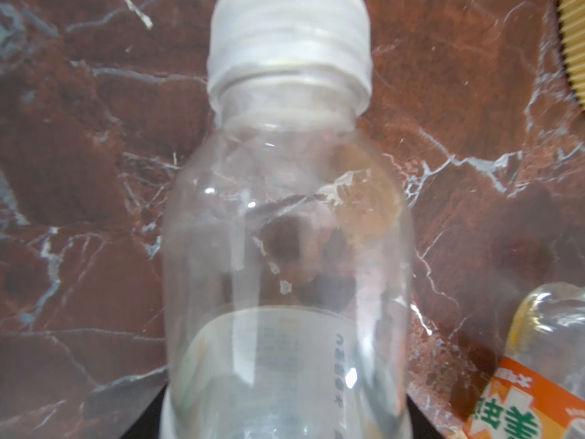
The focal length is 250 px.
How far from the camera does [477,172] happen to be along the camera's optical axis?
0.428ft

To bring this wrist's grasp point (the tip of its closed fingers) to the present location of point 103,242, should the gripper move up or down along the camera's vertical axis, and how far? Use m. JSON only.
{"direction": "up", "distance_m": 0.042}

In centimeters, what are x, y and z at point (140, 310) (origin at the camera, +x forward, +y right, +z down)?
(9.3, -5.9, 3.3)

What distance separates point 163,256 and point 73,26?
0.266ft

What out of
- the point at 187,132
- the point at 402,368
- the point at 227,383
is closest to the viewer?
the point at 227,383

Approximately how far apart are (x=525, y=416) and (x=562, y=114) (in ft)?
0.477

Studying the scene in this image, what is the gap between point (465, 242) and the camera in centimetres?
13.1

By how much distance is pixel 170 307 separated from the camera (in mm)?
95

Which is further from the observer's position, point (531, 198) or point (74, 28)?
point (531, 198)

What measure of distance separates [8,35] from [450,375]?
23.0 cm

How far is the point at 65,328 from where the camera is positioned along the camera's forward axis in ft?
0.285

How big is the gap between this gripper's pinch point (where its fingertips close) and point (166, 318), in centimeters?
4.7

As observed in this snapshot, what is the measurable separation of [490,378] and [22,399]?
0.215m

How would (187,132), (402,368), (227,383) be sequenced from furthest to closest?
1. (402,368)
2. (187,132)
3. (227,383)

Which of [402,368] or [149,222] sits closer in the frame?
[149,222]

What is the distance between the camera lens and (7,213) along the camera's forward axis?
80mm

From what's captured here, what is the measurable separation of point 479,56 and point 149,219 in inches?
6.67

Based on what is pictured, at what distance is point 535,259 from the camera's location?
0.145 metres

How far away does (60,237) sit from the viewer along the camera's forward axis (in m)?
0.085

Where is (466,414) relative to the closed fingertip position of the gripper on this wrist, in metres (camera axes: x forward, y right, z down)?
(0.044, 0.099, 0.049)

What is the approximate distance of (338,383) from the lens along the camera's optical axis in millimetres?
69

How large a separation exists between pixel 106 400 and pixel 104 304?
3.6cm

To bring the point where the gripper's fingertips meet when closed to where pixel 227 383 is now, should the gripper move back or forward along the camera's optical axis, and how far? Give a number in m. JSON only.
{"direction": "back", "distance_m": 0.022}

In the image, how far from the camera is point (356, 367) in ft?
0.259

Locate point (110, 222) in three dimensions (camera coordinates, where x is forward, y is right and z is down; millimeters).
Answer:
(89, -68, 1)

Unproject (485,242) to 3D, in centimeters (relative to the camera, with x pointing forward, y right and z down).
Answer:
(13.5, 10.2, 1.1)
